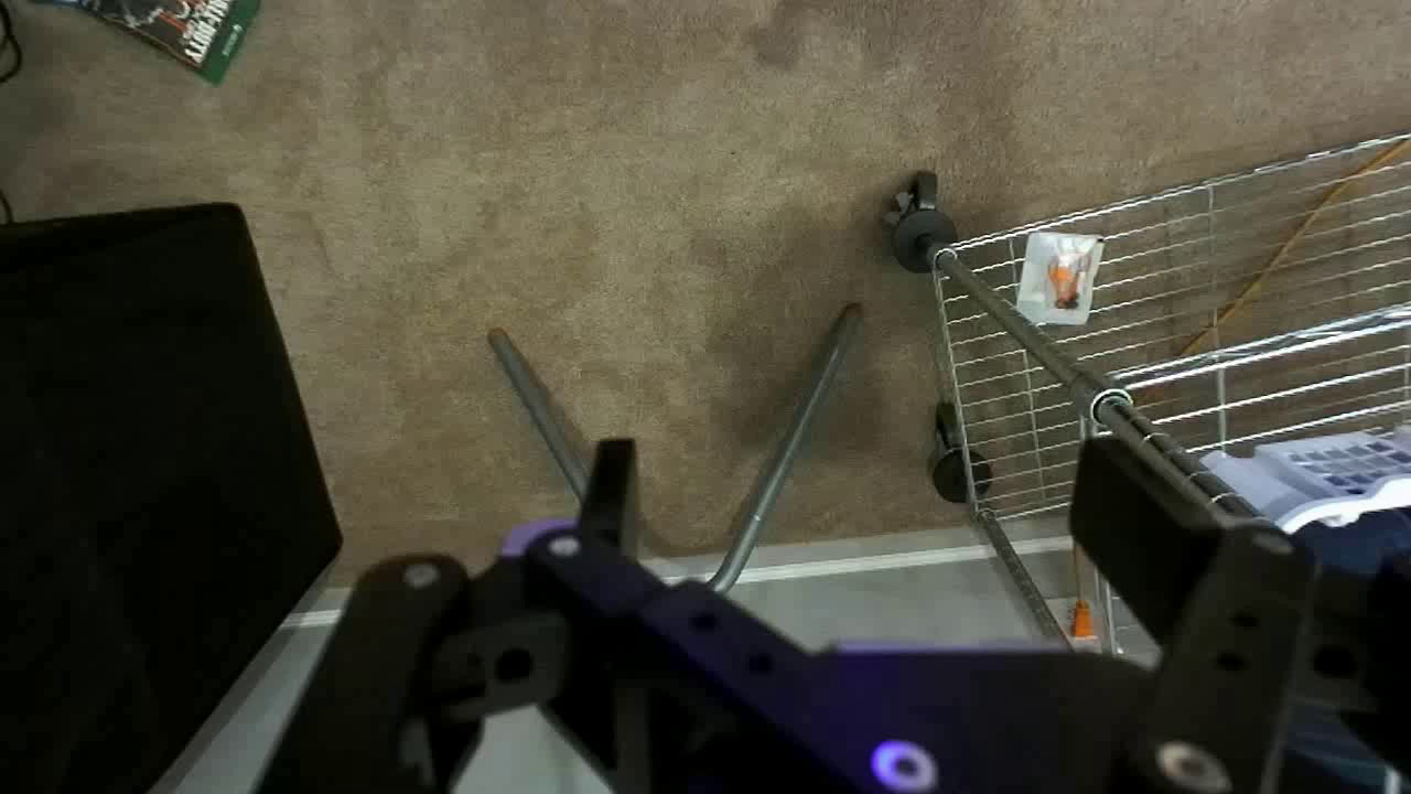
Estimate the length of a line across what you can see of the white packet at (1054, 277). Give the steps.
Actual size ≈ 9.2 cm
Endpoints: (1020, 271), (1094, 285)
Size in pixels = √((1094 - 1020)² + (285 - 271)²) = 75 px
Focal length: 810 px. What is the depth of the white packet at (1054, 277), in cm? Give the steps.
Depth = focal length × actual size / size in pixels = 810 × 9.2 / 75 = 99.4 cm
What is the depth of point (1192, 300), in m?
1.27
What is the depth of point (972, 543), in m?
1.38
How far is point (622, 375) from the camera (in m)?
1.31
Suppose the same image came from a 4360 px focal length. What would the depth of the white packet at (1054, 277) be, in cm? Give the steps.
Depth = focal length × actual size / size in pixels = 4360 × 9.2 / 75 = 534.8 cm
